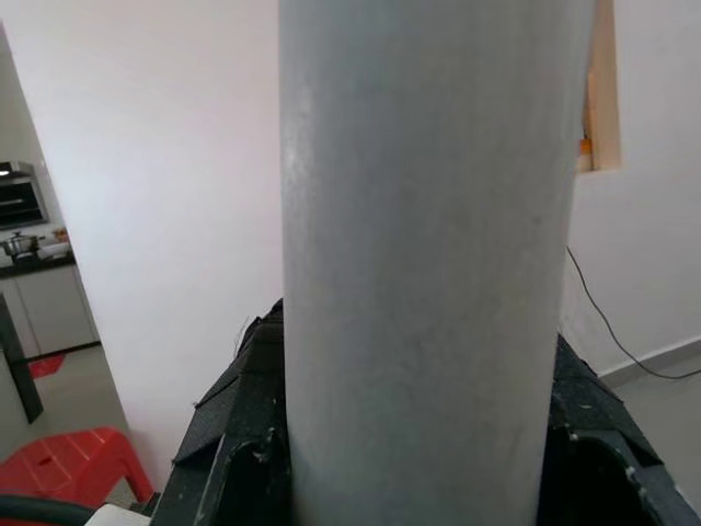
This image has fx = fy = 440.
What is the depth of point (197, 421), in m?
0.067
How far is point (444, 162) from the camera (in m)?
0.052
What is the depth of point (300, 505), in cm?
6.1
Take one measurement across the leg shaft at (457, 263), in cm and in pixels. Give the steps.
True size ≈ 3.7 cm
Opposite edges: (284, 263), (563, 263)
Size in pixels = 563 - 284 = 279 px
